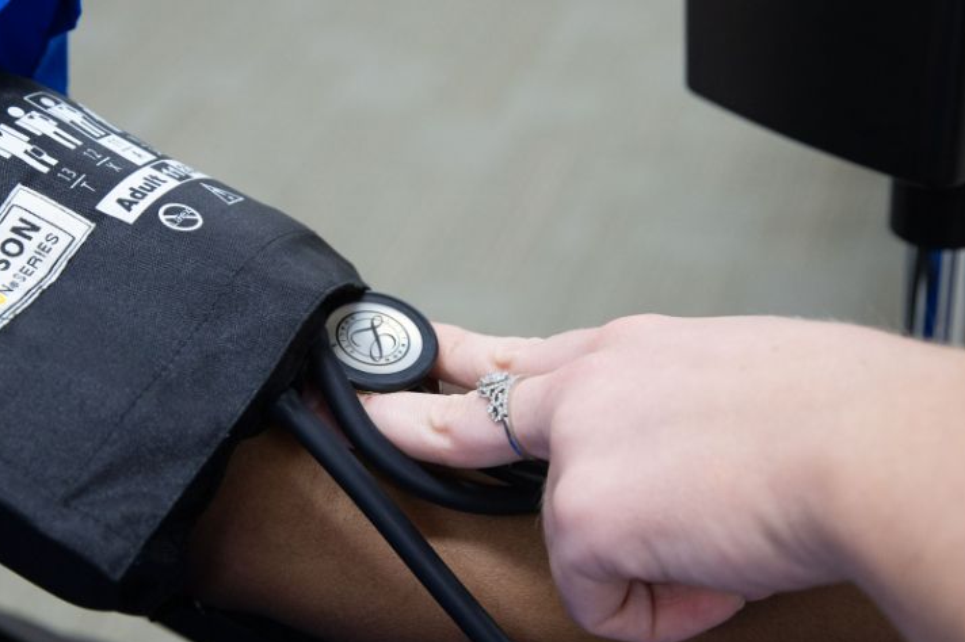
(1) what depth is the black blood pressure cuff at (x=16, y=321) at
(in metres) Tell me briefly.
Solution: 0.533 m or so.
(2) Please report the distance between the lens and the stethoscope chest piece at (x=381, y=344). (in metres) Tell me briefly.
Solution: It's roughly 0.583 m from the lens.
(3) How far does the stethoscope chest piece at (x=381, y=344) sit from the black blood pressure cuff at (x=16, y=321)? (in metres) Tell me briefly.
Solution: I'd say 0.106 m.
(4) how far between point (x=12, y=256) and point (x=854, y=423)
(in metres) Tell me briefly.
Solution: Estimated: 0.224 m.
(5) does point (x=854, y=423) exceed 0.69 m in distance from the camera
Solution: no
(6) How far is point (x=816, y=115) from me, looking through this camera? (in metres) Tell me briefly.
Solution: It's 0.647 m away.
